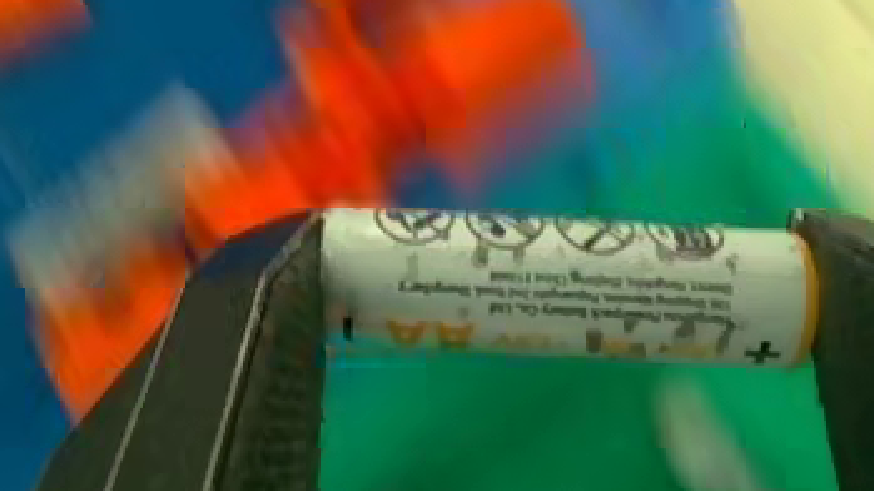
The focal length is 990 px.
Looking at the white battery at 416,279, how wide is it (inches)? My estimate is 0.5 inches.
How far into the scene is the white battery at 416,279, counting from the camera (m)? The depth is 0.095 meters.
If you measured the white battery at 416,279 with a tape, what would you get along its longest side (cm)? It comes to about 4.7 centimeters.
